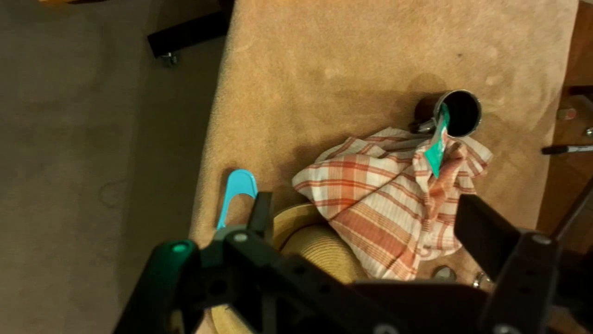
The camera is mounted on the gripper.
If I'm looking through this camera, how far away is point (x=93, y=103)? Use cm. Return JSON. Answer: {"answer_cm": 117.7}
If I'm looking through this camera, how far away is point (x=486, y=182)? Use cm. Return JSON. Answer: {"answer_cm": 62.2}
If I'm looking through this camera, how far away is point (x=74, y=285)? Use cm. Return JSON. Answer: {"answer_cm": 127.8}
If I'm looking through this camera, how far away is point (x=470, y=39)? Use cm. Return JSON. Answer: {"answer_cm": 57.4}
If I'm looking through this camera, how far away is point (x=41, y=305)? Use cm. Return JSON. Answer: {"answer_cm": 127.5}
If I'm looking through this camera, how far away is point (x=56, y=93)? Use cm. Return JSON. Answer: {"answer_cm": 115.8}
